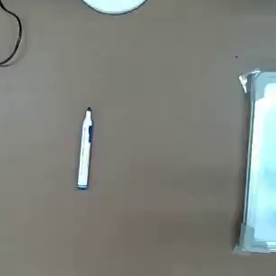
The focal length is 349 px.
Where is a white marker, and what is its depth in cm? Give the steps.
Position in the image: (84, 149)
Endpoints: (82, 189), (89, 106)
Size in the image = sqrt((89 - 82)**2 + (189 - 106)**2) = 83 px
True size ~ 13.8 cm
Depth = focal length * true size / size in the image = 349 * 13.8 / 83 = 58.0 cm
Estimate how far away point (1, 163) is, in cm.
59.2
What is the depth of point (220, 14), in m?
0.556
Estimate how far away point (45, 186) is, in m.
0.593
